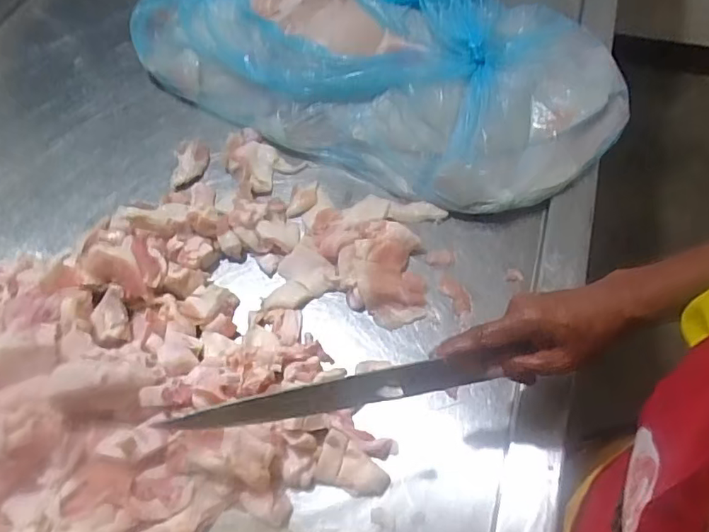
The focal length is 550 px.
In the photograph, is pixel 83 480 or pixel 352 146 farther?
pixel 352 146

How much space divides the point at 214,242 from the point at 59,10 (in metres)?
0.667

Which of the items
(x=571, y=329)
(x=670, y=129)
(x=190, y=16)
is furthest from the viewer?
(x=670, y=129)

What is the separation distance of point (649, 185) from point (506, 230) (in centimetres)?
115.5

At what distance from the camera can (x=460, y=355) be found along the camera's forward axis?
451 mm

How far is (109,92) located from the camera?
2.727 ft

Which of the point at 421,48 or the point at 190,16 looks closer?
the point at 421,48

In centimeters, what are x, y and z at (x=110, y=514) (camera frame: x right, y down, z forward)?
(-21.8, 22.2, 50.3)

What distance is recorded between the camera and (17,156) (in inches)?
30.93

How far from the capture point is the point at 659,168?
1594mm

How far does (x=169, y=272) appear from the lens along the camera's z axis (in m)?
0.618

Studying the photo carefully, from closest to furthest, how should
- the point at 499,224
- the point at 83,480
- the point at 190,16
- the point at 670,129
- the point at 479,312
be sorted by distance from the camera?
1. the point at 83,480
2. the point at 479,312
3. the point at 499,224
4. the point at 190,16
5. the point at 670,129

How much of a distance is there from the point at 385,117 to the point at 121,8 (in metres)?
0.609

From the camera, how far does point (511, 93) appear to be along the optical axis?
68.1 centimetres

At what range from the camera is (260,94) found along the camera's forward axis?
74.6 cm

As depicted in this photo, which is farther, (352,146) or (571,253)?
(352,146)

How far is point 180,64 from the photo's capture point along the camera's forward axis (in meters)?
0.803

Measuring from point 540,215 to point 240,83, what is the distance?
450 mm

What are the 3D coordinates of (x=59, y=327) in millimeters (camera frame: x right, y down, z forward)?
(-292, 60, 548)

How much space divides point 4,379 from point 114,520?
16.2 centimetres

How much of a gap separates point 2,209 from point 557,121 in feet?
2.431

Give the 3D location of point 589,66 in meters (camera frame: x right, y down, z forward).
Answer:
(0.315, -0.267, 0.719)

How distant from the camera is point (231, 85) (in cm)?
77.7
